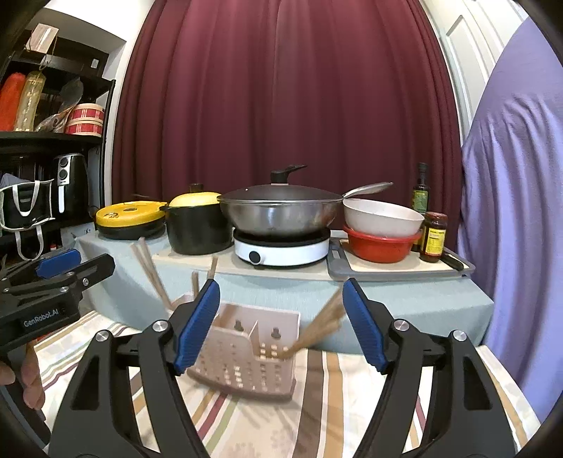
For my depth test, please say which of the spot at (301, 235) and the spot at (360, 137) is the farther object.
Farther: the spot at (360, 137)
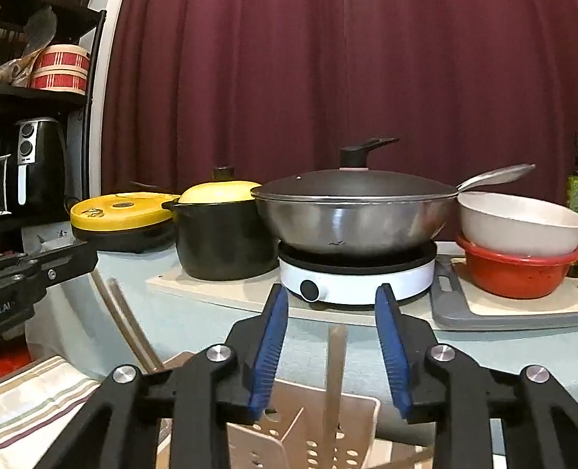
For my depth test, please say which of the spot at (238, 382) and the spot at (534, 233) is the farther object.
Farther: the spot at (534, 233)
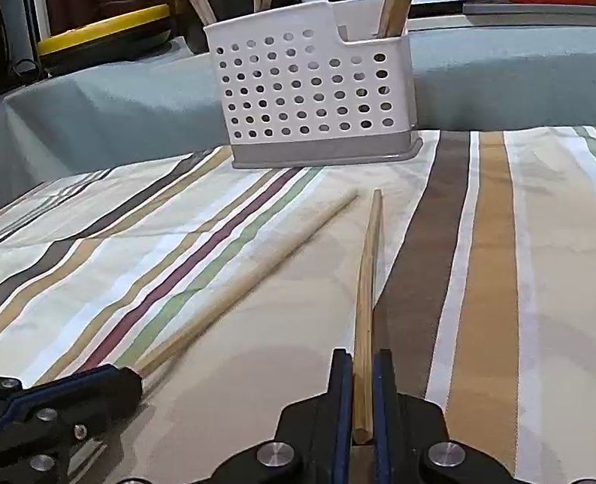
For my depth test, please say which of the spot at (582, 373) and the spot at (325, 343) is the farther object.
Farther: the spot at (325, 343)
